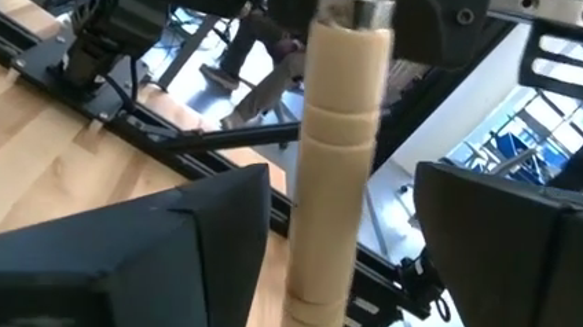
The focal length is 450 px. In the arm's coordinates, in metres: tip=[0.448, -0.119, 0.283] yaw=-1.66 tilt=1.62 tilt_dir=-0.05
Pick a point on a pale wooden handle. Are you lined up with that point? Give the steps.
Pale wooden handle: pixel (334, 143)
Going straight down, the gripper lands: below the image
Error right in the image ≈ -0.013 m
Error up in the image ≈ -0.014 m, ignoring height (the point only appears above the landing spot because of the viewpoint)
Image right, in the arm's axes = (cos(yaw), sin(yaw)) = (cos(-1.66), sin(-1.66)) = (-0.089, -0.996)
Image up, in the arm's axes = (-sin(yaw), cos(yaw)) = (0.996, -0.089)
Move = error right × image right + error up × image up = -0.013 × (-0.089, -0.996) + (-0.014) × (0.996, -0.089) = (-0.013, 0.014) m
Target = tip + move = (0.448, -0.119) + (-0.013, 0.014) = (0.435, -0.105) m
Length of the move = √((-0.013)² + 0.014²) = 0.019 m
Lined up (within 0.02 m)? 0.019 < 0.02, so yes
